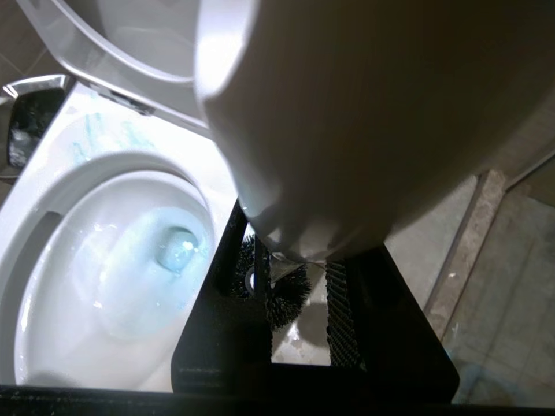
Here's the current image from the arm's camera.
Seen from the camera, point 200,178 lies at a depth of 19.9 inches.
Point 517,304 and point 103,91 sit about 34.7 inches from each other.
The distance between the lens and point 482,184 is 33.5 inches.
